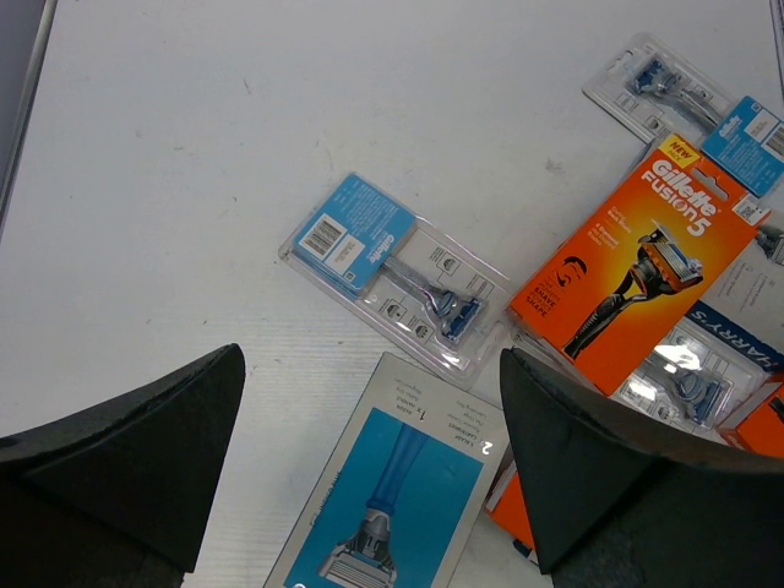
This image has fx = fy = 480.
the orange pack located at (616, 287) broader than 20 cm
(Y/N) N
